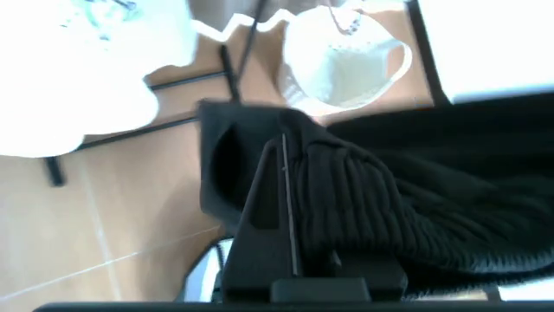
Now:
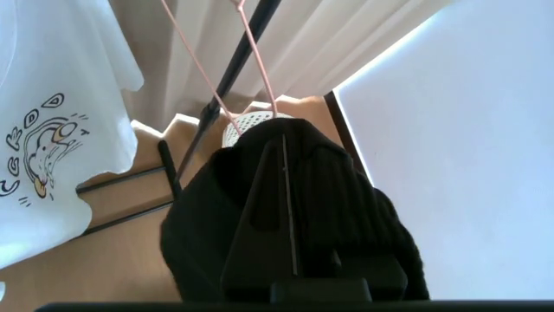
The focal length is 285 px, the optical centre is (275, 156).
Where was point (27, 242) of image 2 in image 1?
[96, 104]
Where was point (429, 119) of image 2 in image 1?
out of view
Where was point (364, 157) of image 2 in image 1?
[447, 76]
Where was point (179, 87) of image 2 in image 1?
out of view
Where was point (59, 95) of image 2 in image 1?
out of view
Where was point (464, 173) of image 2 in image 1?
out of view
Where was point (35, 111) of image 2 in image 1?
out of view
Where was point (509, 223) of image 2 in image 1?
out of view
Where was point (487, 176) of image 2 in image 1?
out of view
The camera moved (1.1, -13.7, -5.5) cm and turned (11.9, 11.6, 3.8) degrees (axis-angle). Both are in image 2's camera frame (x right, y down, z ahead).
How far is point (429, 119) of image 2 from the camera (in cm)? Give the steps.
Match in image 1: out of view, so can't triangulate
Estimated depth ≈ 126.4 cm
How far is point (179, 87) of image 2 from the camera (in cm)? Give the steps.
Match in image 1: out of view, so can't triangulate
Estimated depth ≈ 102.1 cm
